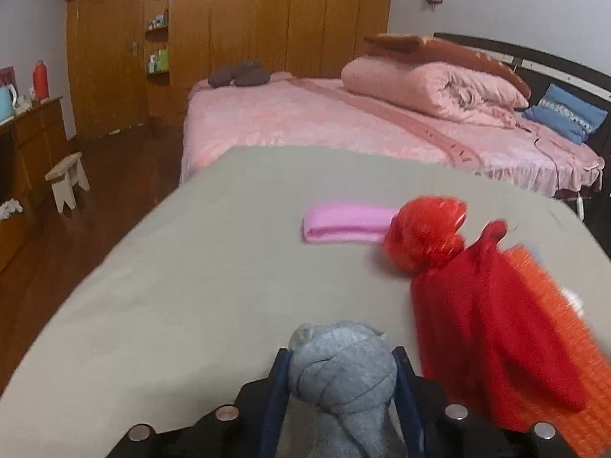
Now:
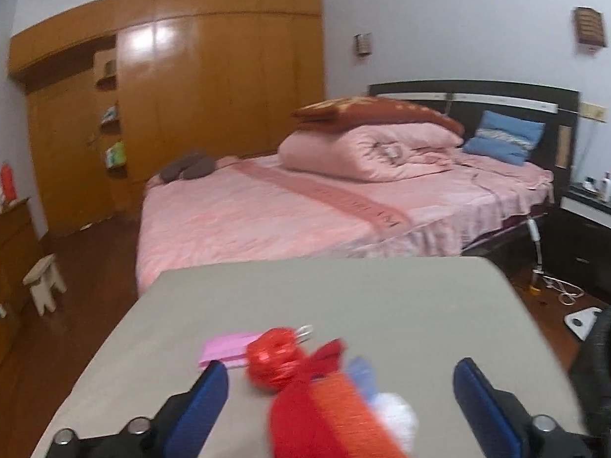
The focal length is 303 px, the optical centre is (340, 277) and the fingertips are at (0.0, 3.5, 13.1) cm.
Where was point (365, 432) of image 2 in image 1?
[567, 313]
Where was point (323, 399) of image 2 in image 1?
[519, 269]
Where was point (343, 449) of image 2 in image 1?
[553, 328]
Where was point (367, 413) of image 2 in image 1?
[561, 294]
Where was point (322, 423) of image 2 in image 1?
[525, 295]
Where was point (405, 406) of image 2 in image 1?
[580, 300]
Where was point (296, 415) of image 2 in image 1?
[491, 284]
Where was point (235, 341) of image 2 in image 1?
[357, 210]
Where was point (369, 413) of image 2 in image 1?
[563, 295]
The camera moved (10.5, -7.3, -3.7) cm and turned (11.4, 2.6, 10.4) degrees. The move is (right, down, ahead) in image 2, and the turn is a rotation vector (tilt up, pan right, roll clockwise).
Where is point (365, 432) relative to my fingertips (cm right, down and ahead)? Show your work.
In image 1: (567, 313)
Lens distortion: too large to triangulate
Estimated depth ~ 17.0 cm
Right of the camera ~ 1.6 cm
Down from the camera ~ 9.6 cm
From the fingertips = (right, down, depth) - fingertips = (1.6, 9.6, 17.0) - (0.0, 3.5, 13.1) = (1.6, 6.1, 3.9) cm
Between the fingers? no
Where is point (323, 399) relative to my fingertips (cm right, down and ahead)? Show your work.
In image 1: (519, 269)
Lens distortion: too large to triangulate
Estimated depth ~ 18.9 cm
Right of the camera ~ -1.2 cm
Down from the camera ~ 8.0 cm
From the fingertips = (right, down, depth) - fingertips = (-1.2, 8.0, 18.9) - (0.0, 3.5, 13.1) = (-1.2, 4.5, 5.8) cm
Between the fingers? no
